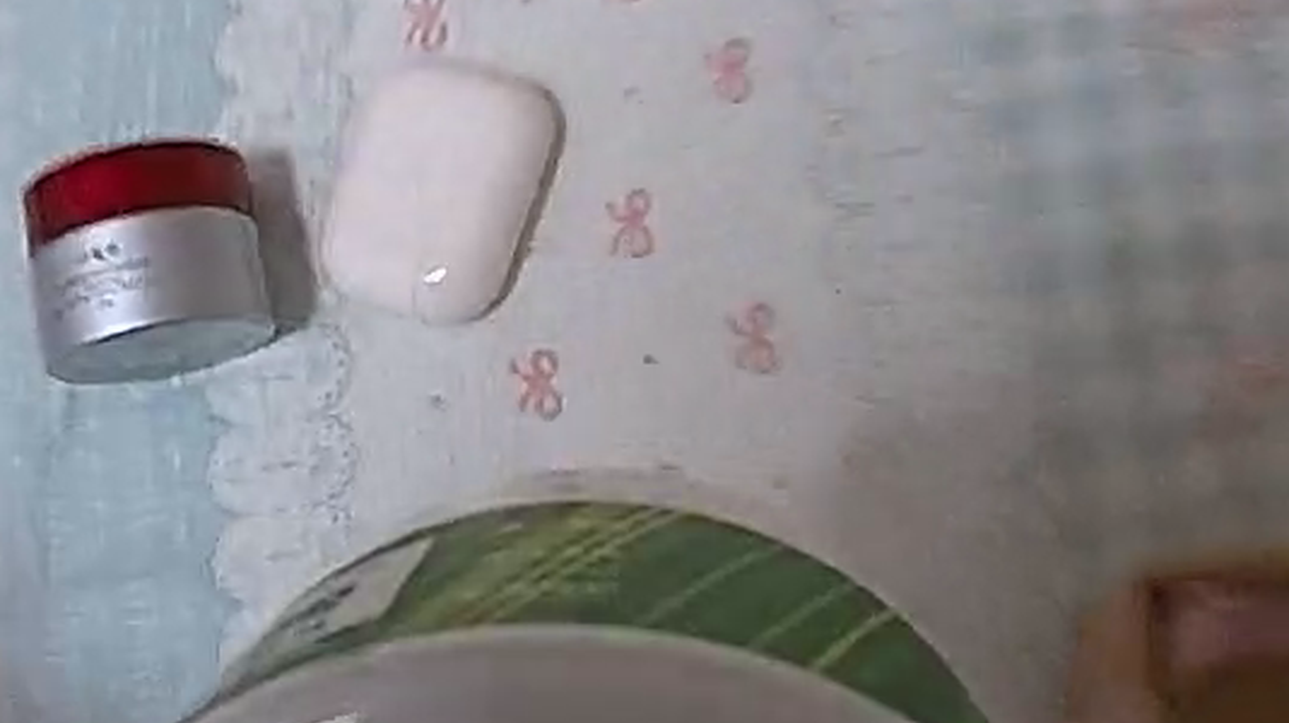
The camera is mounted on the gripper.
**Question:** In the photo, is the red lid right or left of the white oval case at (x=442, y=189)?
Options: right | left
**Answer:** left

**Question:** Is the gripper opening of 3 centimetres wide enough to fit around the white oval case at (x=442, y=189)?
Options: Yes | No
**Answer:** No

